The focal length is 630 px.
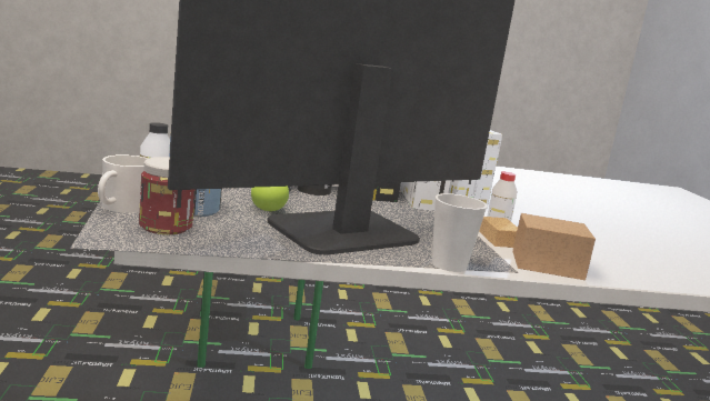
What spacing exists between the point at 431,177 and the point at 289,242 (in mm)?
307

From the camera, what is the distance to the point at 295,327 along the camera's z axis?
260.8 centimetres

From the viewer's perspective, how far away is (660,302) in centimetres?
100.6

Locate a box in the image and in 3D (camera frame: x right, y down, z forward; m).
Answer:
[553, 247], at (0.314, 0.074, 0.996)

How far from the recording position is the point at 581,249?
99.0cm

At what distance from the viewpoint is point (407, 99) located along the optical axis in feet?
3.462

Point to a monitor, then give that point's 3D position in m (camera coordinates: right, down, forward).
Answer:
(332, 72), at (-0.034, -0.193, 0.958)

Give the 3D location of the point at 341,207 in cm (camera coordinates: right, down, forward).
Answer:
(-2.1, 1.1, 102.0)

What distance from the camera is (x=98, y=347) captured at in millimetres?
2267

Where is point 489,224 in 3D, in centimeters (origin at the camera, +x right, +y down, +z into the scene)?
(24.2, 4.4, 113.6)

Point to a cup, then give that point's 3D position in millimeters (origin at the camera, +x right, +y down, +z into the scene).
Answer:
(456, 230), at (149, 44, 932)

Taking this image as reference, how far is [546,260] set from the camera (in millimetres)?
1003

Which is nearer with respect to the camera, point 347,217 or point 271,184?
point 271,184

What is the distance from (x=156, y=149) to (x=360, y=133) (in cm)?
34.9

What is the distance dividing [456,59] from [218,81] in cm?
43.5

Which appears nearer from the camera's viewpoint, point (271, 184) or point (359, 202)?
point (271, 184)

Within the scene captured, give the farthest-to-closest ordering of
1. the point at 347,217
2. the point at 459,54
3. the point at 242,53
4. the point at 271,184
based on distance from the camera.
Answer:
the point at 459,54
the point at 347,217
the point at 271,184
the point at 242,53

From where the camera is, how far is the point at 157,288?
278.4cm

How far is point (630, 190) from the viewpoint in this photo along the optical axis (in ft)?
5.834

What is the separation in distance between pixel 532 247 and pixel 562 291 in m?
0.082
